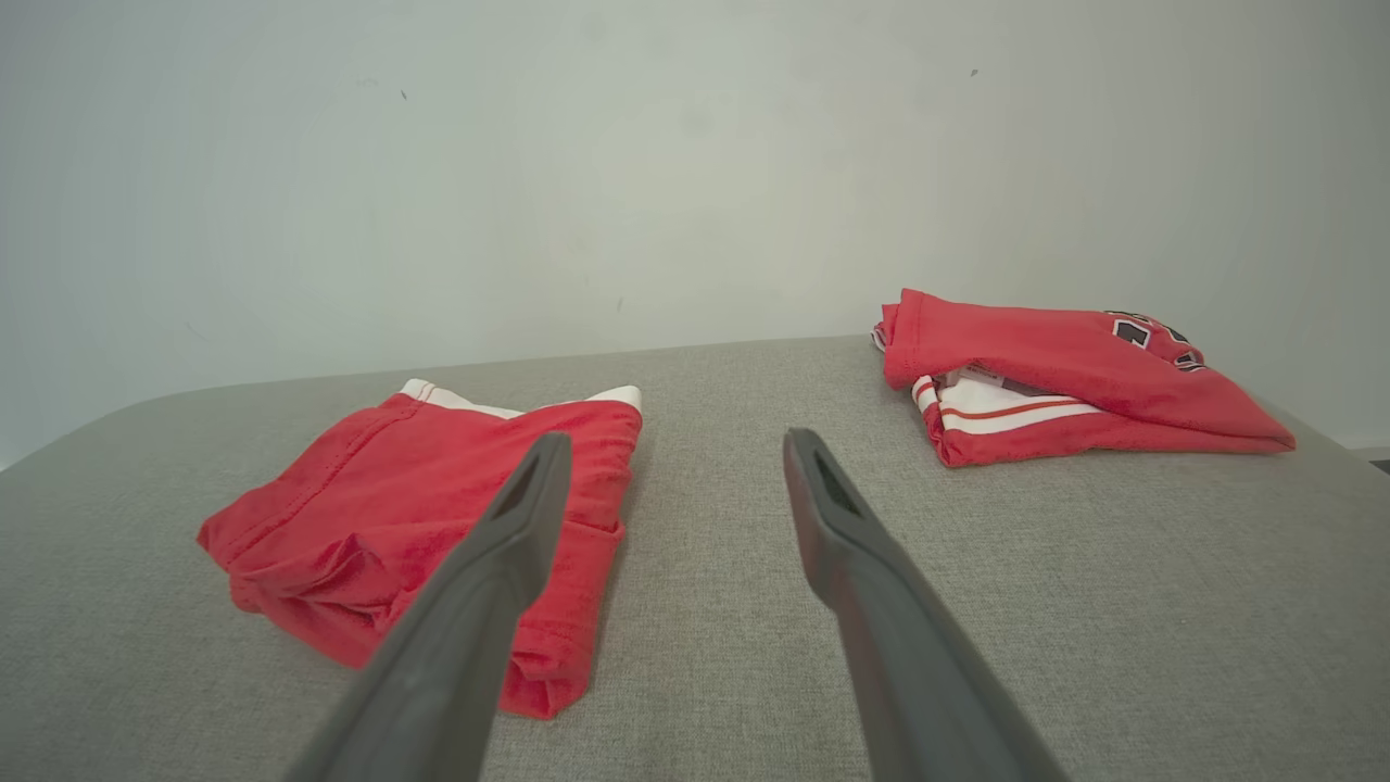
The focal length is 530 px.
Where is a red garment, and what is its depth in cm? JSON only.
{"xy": [1039, 381], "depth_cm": 30.3}
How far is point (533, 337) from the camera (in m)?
0.658
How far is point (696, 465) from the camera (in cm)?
30.6
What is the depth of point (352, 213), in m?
0.597
